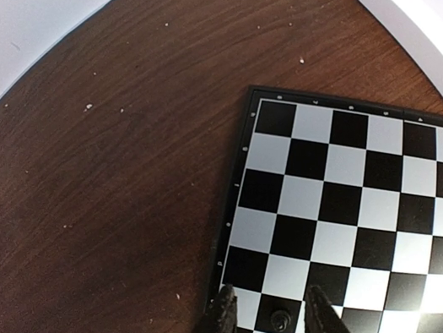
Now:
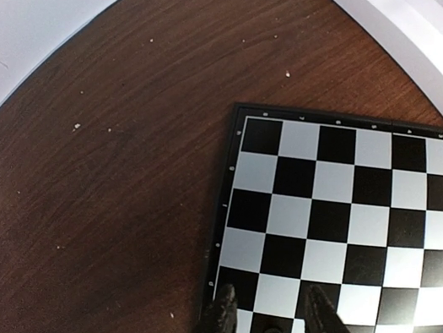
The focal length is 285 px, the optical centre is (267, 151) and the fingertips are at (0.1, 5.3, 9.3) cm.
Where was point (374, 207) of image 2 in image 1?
[385, 191]
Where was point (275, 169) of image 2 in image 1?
[288, 151]
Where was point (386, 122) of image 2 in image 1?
[398, 109]
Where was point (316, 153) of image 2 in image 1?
[329, 136]
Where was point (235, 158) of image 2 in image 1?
[249, 139]
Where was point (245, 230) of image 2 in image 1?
[256, 210]
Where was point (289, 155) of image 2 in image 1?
[302, 138]
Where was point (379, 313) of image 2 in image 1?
[387, 299]
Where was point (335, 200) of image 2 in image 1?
[346, 183]
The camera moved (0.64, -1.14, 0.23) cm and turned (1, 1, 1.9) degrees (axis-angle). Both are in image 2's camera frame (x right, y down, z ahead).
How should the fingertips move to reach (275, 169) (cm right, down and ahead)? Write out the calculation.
In image 1: (288, 151)
Lens distortion: small
Without the rotation = (288, 151) rotated by (-1, -1, -1.9) degrees = (283, 155)
Shift in y = 155 - 169 = -14 px
Pixels from centre = 155 - 151 = 4 px
Depth = (focal length * move down - pixels from centre * move ahead) / shift = (285 * (-1.14) - 4 * 0.23) / (-14) = (-324.9 - 0.92) / (-14) = -325.82 / (-14) = 23.3 cm
Right of the camera = (x - centre x) * depth / focal length = (275 - 267) * 23.3 / 285 = 0.7 cm
Down from the camera = (y - centre y) * depth / focal length = (169 - 151) * 23.3 / 285 = 1.5 cm
Offset = (right, down, depth) - fingertips = (0.7, 1.5, 23.3) - (0.1, 5.3, 9.3) = (0.6, -3.8, 14.0) cm
Would the fingertips close on that exact spot? no
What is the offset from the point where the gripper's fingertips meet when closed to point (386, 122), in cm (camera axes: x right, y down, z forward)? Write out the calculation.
In image 1: (398, 109)
Lens distortion: too large to triangulate
Depth by eye ≈ 23.3 cm
Right of the camera ≈ 10.3 cm
Down from the camera ≈ -2.5 cm
Offset = (right, down, depth) - fingertips = (10.3, -2.5, 23.3) - (0.1, 5.3, 9.3) = (10.2, -7.8, 14.0) cm
Would the fingertips close on that exact spot? no
